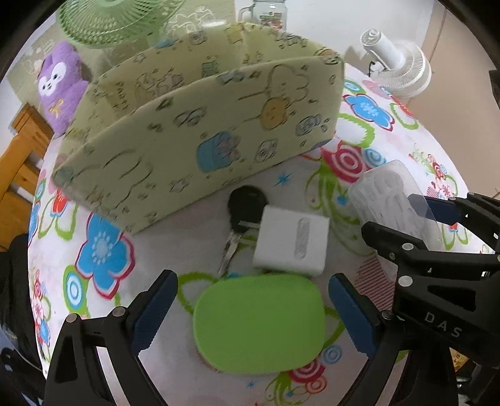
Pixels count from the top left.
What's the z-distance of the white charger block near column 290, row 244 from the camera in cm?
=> 11.7 centimetres
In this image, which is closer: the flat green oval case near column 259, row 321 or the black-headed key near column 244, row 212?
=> the flat green oval case
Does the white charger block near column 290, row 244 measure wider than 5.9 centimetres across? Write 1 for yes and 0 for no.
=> 0
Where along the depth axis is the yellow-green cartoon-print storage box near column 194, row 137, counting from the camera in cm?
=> 9.4 centimetres
